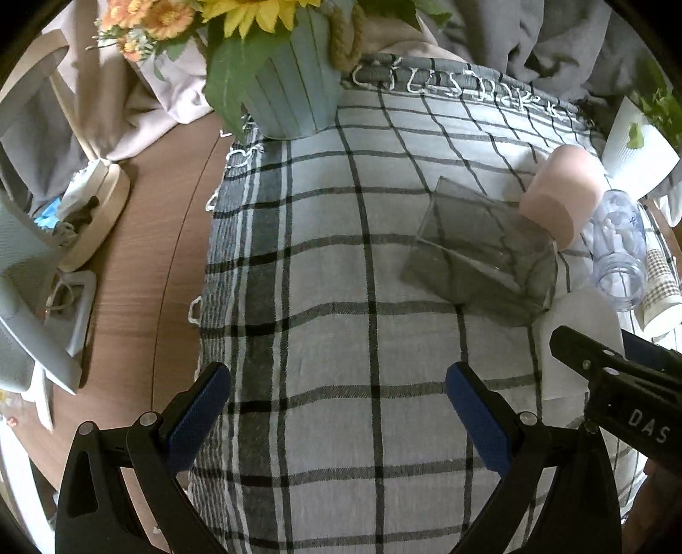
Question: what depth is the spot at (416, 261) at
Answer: 7.0 inches or so.

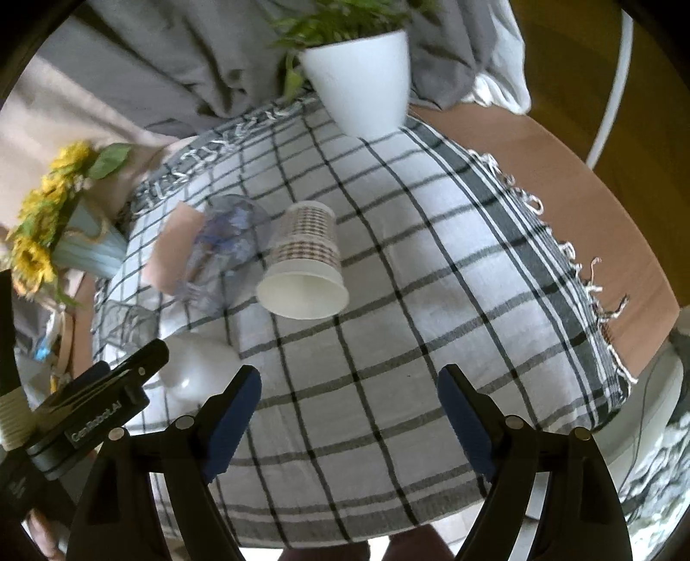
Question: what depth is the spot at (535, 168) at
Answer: 10.0 inches or so.

